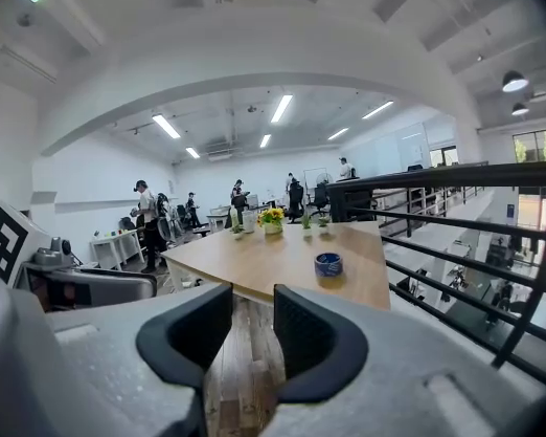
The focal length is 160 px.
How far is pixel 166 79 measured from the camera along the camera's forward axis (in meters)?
0.96

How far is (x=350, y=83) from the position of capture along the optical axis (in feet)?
4.81

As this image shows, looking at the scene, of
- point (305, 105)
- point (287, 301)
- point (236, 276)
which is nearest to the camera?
point (287, 301)

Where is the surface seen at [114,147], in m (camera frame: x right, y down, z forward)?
(-3.686, -1.654, 2.423)

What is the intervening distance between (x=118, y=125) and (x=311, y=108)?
5.22 metres

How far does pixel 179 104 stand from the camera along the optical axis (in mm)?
2675

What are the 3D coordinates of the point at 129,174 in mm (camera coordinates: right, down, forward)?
(-3708, -1114, 3037)

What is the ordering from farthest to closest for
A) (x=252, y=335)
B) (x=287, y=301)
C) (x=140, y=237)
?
(x=140, y=237) → (x=252, y=335) → (x=287, y=301)

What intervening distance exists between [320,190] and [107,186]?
559.1 cm

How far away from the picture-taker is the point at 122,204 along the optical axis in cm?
281.4

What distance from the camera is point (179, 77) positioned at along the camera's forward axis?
38.68 inches

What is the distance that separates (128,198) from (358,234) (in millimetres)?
4654

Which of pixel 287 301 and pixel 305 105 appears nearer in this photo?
pixel 287 301

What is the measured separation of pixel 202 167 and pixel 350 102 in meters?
5.50

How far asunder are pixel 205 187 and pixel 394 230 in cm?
546.9

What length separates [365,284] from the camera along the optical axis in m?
0.40

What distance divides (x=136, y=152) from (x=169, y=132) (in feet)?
4.78

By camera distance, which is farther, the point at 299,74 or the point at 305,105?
the point at 305,105

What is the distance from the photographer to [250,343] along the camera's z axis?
3.285 ft

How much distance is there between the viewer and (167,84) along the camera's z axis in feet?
3.19

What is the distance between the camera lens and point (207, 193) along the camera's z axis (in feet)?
17.54

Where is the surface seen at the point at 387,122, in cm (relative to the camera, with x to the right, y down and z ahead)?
(376.2, -297.6, 408.0)

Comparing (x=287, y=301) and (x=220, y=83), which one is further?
(x=220, y=83)
